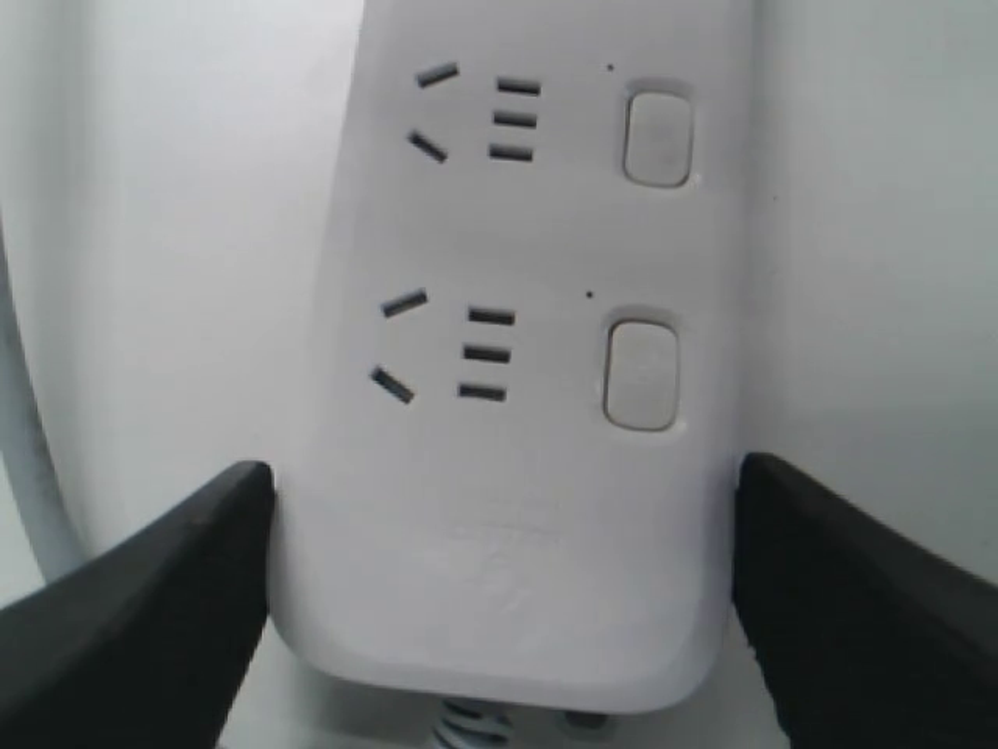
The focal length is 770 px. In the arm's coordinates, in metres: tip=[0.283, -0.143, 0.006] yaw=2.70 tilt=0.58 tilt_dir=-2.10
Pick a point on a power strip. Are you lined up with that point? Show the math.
Power strip: pixel (516, 531)
Spot straight below the gripper: (507, 544)
Gap right in the image ≈ 0.001 m
Gap up in the image ≈ 0.003 m
Image right, in the arm's axes = (cos(yaw), sin(yaw)) = (cos(2.70), sin(2.70)) = (-0.904, 0.427)
Image up, in the arm's axes = (-sin(yaw), cos(yaw)) = (-0.427, -0.904)
Move = gap right × image right + gap up × image up = 0.001 × (-0.904, 0.427) + 0.003 × (-0.427, -0.904) = (-0.002, -0.002) m
Target = tip + move = (0.283, -0.143) + (-0.002, -0.002) = (0.281, -0.145) m
Length of the move = √((-0.002)² + (-0.002)²) = 0.003 m
Lined up (within 0.02 m)? 0.003 < 0.02, so yes
